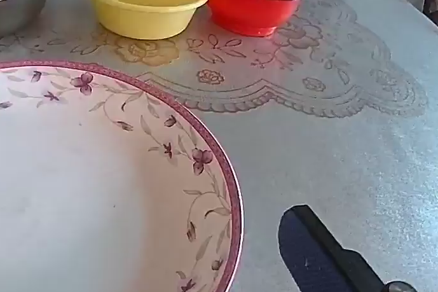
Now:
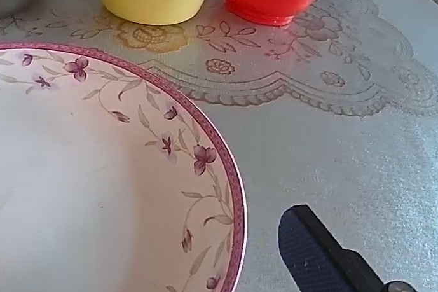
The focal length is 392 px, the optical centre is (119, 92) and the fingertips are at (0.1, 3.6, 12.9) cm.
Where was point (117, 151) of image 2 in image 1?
[124, 156]
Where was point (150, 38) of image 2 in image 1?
[145, 52]
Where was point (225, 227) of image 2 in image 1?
[224, 218]
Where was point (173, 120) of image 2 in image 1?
[172, 127]
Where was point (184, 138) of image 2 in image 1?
[183, 143]
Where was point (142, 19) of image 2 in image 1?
[137, 34]
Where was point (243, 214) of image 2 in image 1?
[240, 206]
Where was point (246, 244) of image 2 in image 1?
[244, 232]
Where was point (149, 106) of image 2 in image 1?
[150, 116]
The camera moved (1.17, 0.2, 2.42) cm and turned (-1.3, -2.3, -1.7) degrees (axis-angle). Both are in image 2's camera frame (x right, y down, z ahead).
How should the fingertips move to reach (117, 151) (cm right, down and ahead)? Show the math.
Match in image 1: (124, 156)
Lens distortion: small
Corrected for the turn = (124, 156) rotated by (1.3, 2.3, 1.7) degrees = (138, 147)
Disparity in x = 138 − 117 = 21 px
Pixels from centre = 138 − 119 = 19 px
Depth = (focal length × move right − pixels from centre × move ahead) ÷ disparity = (392 × 1.17 − 19 × 2.42) ÷ 21 = (458.64 − 45.98) ÷ 21 = 412.66 ÷ 21 = 19.7 cm
Right of the camera = (x − centre x) × depth ÷ focal length = (117 − 119) × 19.7 ÷ 392 = -0.1 cm
Down from the camera = (y − centre y) × depth ÷ focal length = (151 − 92) × 19.7 ÷ 392 = 3.0 cm
From the fingertips = (right, down, depth) − fingertips = (-0.1, 3.0, 19.7) − (0.1, 3.6, 12.9) = (-0.2, -0.6, 6.8) cm
Between the fingers? no
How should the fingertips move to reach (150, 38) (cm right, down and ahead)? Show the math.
Match in image 1: (145, 52)
Lens distortion: small
Corrected for the turn = (145, 52) rotated by (1.3, 2.3, 1.7) degrees = (162, 44)
Disparity in x = 162 − 150 = 12 px
Pixels from centre = 162 − 119 = 43 px
Depth = (focal length × move right − pixels from centre × move ahead) ÷ disparity = (392 × 1.17 − 43 × 2.42) ÷ 12 = (458.64 − 104.06) ÷ 12 = 354.58 ÷ 12 = 29.5 cm
Right of the camera = (x − centre x) × depth ÷ focal length = (150 − 119) × 29.5 ÷ 392 = 2.3 cm
Down from the camera = (y − centre y) × depth ÷ focal length = (38 − 92) × 29.5 ÷ 392 = -4.1 cm
From the fingertips = (right, down, depth) − fingertips = (2.3, -4.1, 29.5) − (0.1, 3.6, 12.9) = (2.2, -7.7, 16.6) cm
Between the fingers? no
